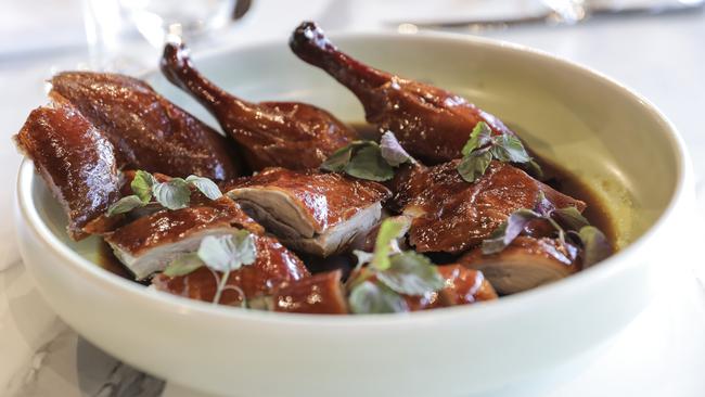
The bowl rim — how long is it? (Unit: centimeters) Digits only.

22.0

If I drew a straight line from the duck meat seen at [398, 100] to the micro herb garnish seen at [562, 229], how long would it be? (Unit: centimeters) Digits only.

12.0

